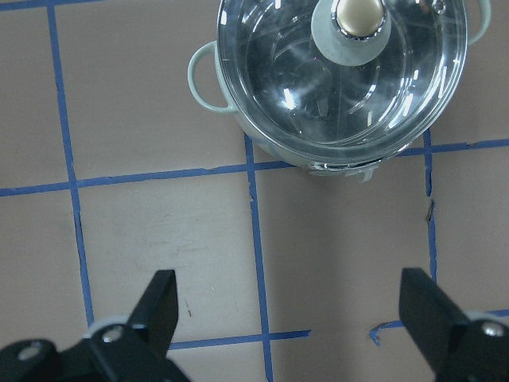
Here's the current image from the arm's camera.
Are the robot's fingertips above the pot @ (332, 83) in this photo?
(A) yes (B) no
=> B
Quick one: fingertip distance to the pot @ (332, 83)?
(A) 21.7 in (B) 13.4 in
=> B
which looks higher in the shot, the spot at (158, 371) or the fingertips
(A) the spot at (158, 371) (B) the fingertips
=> B
